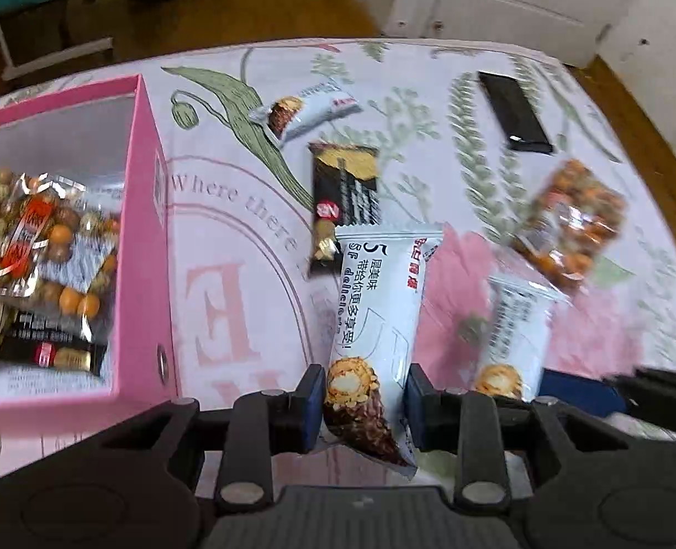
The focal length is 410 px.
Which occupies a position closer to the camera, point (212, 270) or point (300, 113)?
point (212, 270)

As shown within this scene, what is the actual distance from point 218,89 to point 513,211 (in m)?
0.311

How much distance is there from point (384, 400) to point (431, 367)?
0.470ft

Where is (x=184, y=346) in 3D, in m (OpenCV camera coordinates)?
(-0.105, 0.048, 0.266)

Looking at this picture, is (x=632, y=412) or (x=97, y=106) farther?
(x=97, y=106)

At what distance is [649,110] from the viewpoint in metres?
1.217

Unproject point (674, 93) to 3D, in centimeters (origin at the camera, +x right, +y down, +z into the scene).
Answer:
(127.9, -70.6, 106.7)

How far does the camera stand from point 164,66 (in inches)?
15.41

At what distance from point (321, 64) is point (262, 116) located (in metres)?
0.134

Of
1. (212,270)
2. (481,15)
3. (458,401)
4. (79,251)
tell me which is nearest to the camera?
(458,401)

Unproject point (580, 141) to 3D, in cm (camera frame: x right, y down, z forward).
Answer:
(29.4, -16.5, 42.2)

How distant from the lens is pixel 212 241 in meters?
0.302

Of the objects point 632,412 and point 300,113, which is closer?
point 632,412

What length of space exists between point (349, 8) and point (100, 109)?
136.7 cm

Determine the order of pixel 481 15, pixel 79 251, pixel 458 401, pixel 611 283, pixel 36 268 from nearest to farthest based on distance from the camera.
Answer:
pixel 458 401, pixel 36 268, pixel 79 251, pixel 611 283, pixel 481 15

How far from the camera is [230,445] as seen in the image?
75 millimetres

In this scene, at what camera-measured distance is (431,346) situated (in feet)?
0.925

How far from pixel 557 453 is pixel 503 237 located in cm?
30.0

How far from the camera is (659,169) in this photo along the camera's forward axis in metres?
1.239

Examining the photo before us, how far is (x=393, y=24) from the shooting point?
117.4cm

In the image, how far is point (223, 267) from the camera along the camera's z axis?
294 millimetres

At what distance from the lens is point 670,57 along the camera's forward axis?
1.023 meters

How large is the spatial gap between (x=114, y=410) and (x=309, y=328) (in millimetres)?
147
